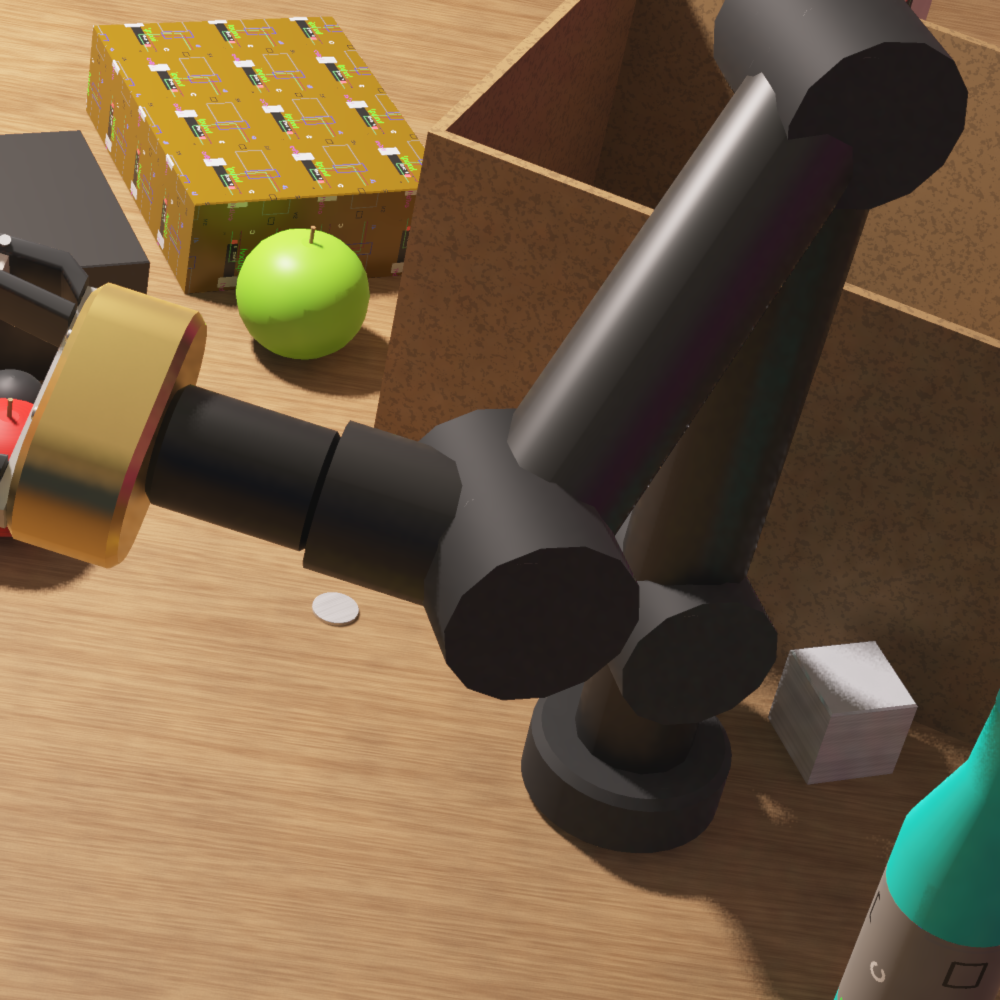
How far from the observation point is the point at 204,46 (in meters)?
1.540

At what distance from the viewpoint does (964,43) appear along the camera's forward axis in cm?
137.1

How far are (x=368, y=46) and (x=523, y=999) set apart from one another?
2.740ft

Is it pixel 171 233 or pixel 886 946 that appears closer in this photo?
pixel 886 946

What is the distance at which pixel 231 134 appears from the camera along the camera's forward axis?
146.3 cm

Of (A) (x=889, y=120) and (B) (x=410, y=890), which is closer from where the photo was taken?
(A) (x=889, y=120)

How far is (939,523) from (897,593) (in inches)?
1.91

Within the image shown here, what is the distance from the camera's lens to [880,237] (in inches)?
57.22

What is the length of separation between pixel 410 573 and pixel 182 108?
670 mm

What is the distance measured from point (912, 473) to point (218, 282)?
0.456 meters

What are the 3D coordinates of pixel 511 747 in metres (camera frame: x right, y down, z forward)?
(0.005, 0.118, 1.185)

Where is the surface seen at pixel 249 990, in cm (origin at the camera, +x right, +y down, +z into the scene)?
(-10.5, 20.5, 104.1)

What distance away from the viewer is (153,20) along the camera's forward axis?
1682 mm

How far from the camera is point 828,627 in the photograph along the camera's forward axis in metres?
1.244

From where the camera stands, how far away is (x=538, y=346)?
1225 millimetres

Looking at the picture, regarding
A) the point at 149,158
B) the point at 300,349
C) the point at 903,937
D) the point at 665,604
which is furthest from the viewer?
the point at 149,158

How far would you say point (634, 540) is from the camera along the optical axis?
1.076 m
